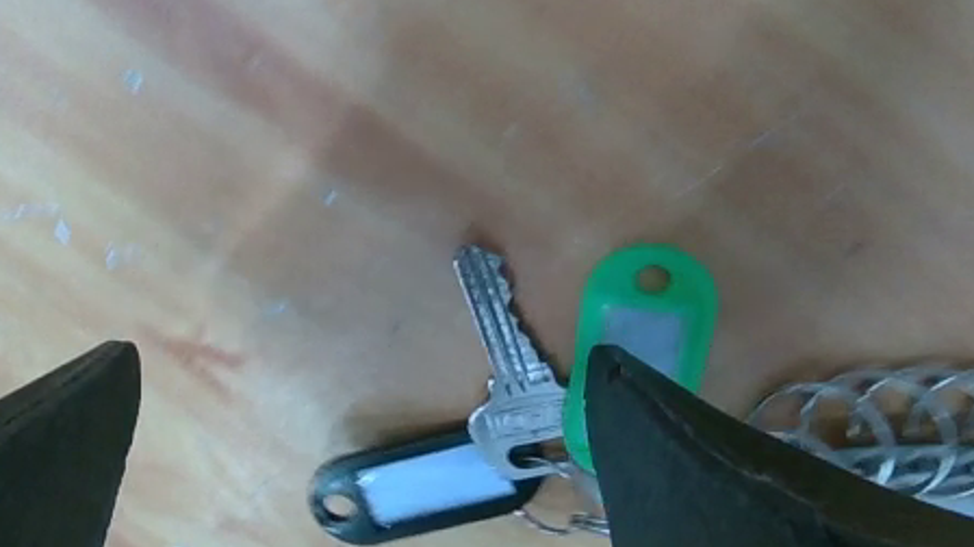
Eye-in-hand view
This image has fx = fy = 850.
Q: To tow the green tag at pixel (649, 304) toward the nearer side edge of the picture, do you pull it left?
A: no
Q: Moving sideways, through which edge could the green tag at pixel (649, 304) leave the frame only after the longer trip: right or left?
A: left
